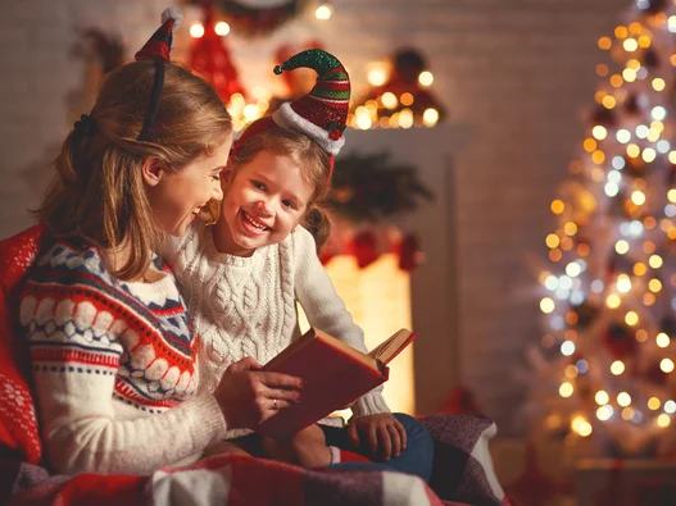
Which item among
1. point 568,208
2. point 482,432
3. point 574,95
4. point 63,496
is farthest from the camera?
point 574,95

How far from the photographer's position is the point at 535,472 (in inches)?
140

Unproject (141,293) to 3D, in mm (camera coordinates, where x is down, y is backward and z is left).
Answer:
(63, -1362, 299)

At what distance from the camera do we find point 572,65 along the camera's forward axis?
4.21m

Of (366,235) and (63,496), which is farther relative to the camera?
(366,235)

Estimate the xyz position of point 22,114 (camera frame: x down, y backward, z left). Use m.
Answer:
(-0.58, -3.74, 1.32)

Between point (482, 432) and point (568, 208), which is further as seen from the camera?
point (568, 208)

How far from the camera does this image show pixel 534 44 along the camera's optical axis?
4158 mm

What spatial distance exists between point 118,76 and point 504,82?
2991 millimetres

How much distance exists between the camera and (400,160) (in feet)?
12.4

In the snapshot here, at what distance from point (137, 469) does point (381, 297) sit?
8.08 feet

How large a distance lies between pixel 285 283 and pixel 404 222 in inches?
85.1

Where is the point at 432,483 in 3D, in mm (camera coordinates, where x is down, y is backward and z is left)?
(403, -1567, -166)

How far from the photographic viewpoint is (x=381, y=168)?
3.65 meters

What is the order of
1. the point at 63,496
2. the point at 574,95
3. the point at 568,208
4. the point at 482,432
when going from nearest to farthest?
the point at 63,496, the point at 482,432, the point at 568,208, the point at 574,95

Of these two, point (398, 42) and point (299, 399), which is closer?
point (299, 399)

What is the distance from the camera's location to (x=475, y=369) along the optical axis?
411 cm

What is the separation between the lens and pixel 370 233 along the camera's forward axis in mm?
3593

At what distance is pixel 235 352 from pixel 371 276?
2.09 m

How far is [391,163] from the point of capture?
12.3ft

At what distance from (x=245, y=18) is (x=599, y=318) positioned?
1917 millimetres

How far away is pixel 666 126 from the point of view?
3.29 m

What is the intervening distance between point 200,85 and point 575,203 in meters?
2.38
